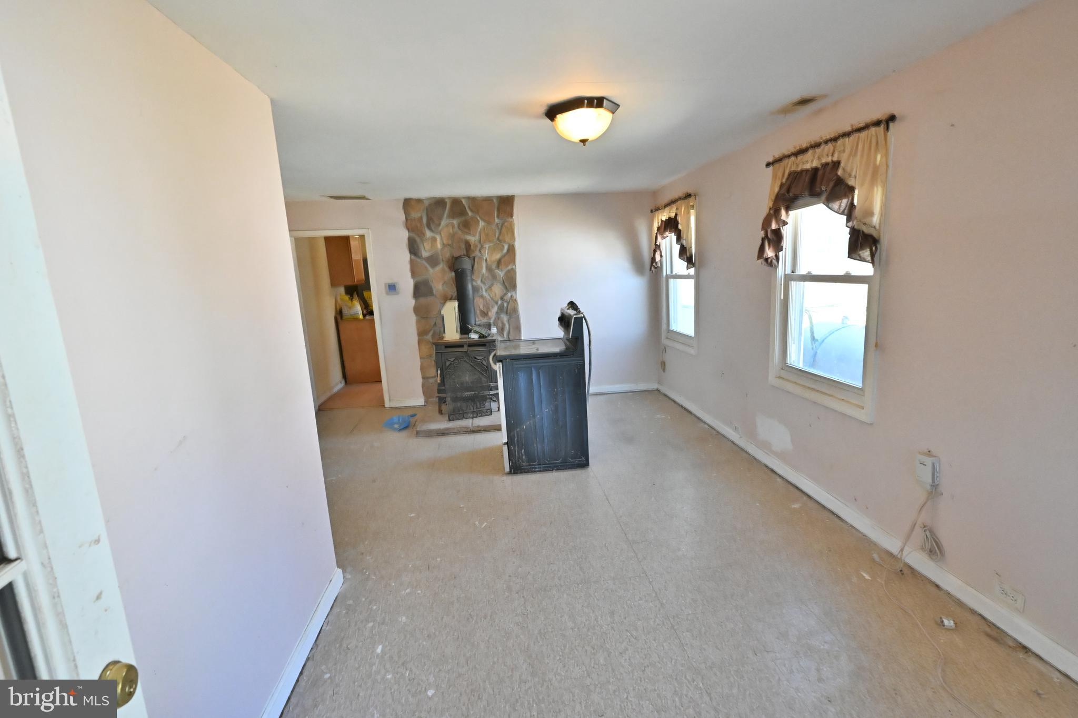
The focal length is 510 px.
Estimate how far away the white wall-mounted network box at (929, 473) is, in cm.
237.7
